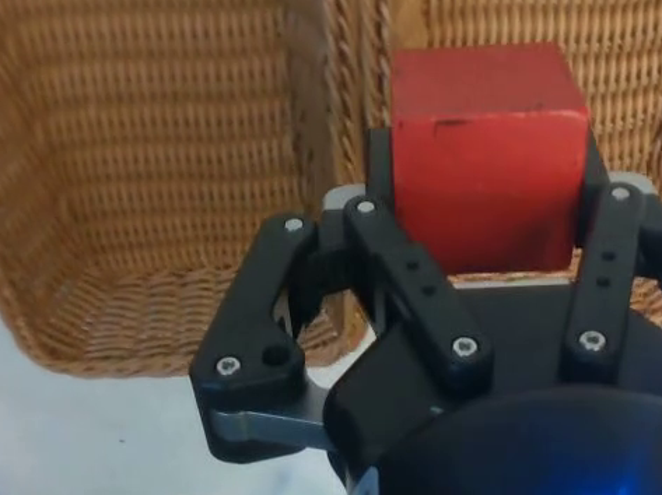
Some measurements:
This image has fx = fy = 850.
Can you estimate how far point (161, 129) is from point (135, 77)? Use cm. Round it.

Point (135, 77) and point (161, 129) are 3 cm apart.

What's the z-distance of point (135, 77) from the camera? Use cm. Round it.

Looking through the camera, point (135, 77) is about 43 cm away.

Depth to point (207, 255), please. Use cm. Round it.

The distance from the camera to point (207, 255) is 51 cm.

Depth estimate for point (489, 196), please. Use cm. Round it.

Measured from the camera, point (489, 196) is 19 cm away.

